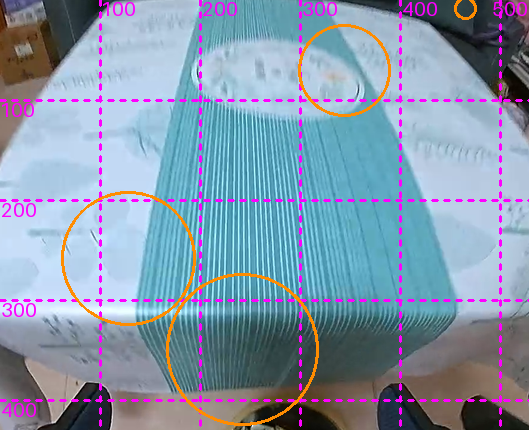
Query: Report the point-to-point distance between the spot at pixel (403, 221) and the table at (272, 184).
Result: Roughly 4.4 in
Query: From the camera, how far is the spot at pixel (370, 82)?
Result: Roughly 17.3 in
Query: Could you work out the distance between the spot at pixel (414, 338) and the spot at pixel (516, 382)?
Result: Roughly 11.5 in
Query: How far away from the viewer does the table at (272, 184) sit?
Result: Roughly 11.9 in
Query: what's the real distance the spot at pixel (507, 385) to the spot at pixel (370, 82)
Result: Roughly 37.6 in
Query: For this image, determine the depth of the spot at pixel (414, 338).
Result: Roughly 10.4 in
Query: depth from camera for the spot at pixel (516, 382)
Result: Roughly 15.2 in
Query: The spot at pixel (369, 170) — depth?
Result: Roughly 12.8 in
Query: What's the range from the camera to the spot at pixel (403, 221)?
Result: Roughly 11.5 in
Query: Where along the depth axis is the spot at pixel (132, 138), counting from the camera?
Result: Roughly 13.0 in
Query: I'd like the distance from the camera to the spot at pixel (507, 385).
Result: Roughly 32.8 in
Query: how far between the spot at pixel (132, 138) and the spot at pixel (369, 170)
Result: Roughly 8.6 in
